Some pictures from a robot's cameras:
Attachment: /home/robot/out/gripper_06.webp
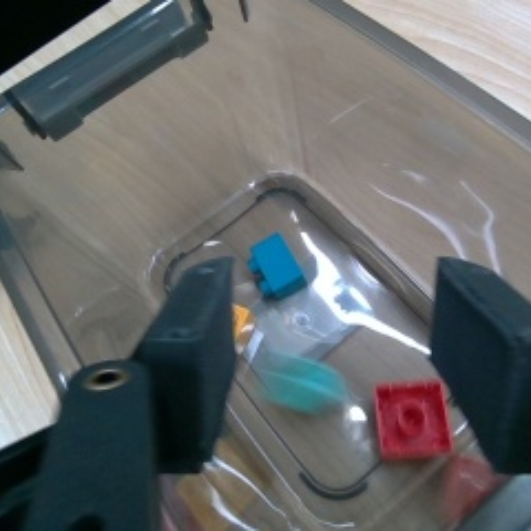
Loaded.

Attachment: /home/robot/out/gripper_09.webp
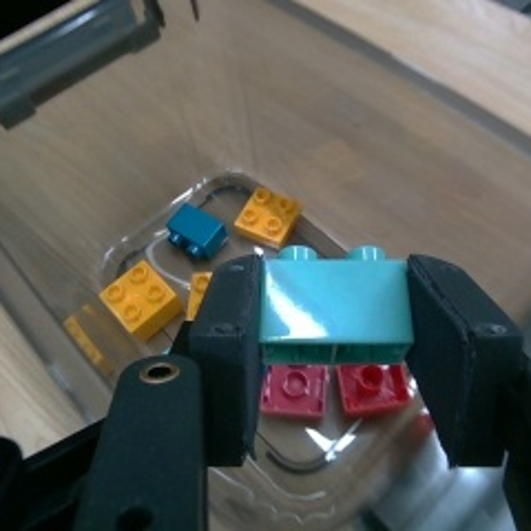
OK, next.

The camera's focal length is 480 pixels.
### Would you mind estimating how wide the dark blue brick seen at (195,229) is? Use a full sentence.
The dark blue brick seen at (195,229) is roughly 1.4 inches across.

